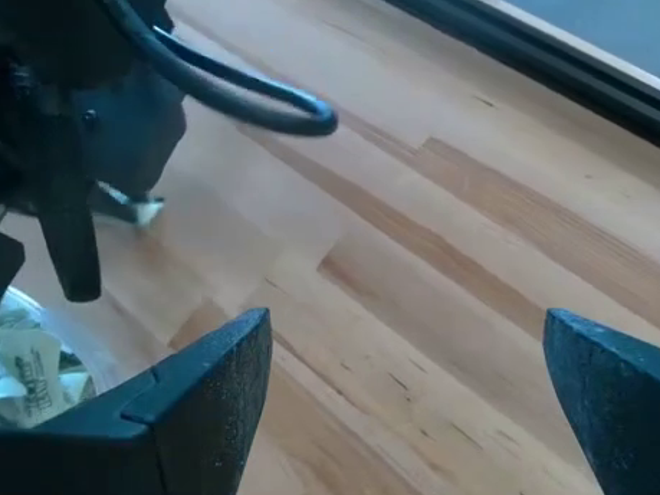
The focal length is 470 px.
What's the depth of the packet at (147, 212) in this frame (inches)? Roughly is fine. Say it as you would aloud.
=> thirteen inches
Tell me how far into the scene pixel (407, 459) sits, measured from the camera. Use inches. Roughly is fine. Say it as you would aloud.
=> ten inches
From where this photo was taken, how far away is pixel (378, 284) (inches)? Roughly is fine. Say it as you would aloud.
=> eleven inches
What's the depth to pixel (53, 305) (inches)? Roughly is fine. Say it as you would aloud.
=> twelve inches
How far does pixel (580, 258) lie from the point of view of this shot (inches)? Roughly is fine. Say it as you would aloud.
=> ten inches
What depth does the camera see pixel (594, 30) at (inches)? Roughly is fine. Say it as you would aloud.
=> thirty-one inches
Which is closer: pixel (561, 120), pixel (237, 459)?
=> pixel (237, 459)
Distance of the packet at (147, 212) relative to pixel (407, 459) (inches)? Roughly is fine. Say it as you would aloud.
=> nine inches
